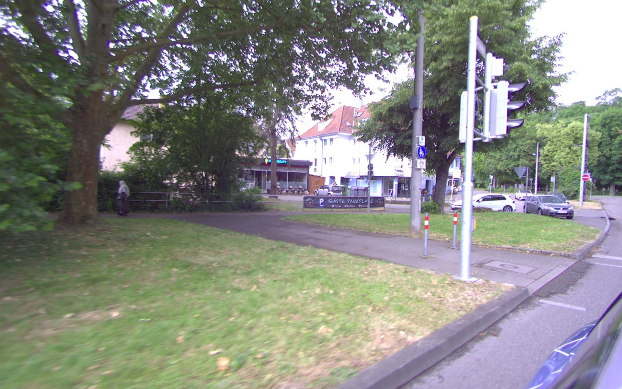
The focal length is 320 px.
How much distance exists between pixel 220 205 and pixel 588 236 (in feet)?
54.7

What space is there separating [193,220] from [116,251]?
7170mm

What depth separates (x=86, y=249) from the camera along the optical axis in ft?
20.1

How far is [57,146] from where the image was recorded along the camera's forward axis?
328 inches

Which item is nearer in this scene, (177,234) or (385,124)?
(177,234)

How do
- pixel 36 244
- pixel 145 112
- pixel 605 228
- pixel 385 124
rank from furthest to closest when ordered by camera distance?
pixel 385 124 → pixel 145 112 → pixel 605 228 → pixel 36 244

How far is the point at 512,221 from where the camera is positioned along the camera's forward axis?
13599 mm

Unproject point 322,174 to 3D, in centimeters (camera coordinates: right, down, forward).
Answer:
(247, -242, 5110)

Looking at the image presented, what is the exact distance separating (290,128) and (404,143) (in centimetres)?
1293

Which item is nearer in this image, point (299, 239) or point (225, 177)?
point (299, 239)

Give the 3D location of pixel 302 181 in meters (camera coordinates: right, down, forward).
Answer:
(-0.57, -1.17, 41.10)

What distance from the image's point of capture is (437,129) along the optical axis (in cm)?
1948

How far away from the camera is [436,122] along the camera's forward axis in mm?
18803

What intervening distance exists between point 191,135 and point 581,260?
1565 cm

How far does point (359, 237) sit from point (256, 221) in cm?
535

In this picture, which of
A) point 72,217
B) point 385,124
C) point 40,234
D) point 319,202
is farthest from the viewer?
point 319,202

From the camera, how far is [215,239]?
7964 millimetres

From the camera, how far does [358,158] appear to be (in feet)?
158

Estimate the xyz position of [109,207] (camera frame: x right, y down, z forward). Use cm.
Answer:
(-991, 81, 1612)

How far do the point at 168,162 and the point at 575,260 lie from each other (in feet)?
59.8

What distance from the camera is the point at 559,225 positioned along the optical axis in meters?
12.4

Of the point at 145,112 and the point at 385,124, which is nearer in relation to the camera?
the point at 145,112

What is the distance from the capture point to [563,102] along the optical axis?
15665 mm
